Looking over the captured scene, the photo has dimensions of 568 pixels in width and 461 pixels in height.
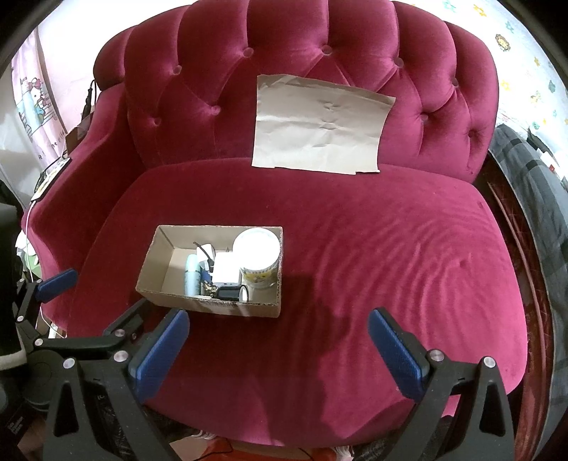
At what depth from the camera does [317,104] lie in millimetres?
413

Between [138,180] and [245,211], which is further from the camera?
[138,180]

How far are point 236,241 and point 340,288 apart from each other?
0.18 metres

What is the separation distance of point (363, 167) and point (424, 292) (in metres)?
0.32

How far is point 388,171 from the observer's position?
484 mm

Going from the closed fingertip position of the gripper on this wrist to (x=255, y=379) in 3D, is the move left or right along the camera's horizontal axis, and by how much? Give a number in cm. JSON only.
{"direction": "left", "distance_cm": 3.6}

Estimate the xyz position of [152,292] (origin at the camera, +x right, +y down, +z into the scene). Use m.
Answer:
(-0.181, 0.067, 0.269)

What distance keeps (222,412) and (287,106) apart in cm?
59.5

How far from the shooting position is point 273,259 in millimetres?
271

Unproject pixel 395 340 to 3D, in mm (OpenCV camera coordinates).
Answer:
(51, 42, 80)

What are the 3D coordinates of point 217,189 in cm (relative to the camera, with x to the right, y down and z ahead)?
(-14.2, -12.8, 46.8)

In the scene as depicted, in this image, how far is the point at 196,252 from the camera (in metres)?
0.38

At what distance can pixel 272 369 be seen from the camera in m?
0.27

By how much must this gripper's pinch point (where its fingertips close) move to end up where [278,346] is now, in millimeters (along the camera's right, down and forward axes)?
(-4, 107, 160)

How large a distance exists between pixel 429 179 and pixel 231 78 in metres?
0.57

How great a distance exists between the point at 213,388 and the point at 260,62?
0.63 m

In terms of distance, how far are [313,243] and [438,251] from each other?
0.849 ft

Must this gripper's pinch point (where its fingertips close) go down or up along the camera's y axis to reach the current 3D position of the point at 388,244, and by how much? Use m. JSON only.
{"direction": "up", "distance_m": 0.039}

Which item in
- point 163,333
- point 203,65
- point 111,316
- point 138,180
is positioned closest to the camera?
point 163,333

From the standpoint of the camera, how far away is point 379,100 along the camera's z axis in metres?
0.37

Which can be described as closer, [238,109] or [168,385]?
[168,385]

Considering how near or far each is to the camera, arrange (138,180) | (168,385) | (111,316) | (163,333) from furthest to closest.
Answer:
(138,180) → (111,316) → (168,385) → (163,333)

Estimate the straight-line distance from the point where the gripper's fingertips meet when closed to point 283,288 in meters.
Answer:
0.21

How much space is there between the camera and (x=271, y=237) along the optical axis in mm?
284

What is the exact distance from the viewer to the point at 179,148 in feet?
1.75

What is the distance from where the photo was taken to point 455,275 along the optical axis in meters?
0.32
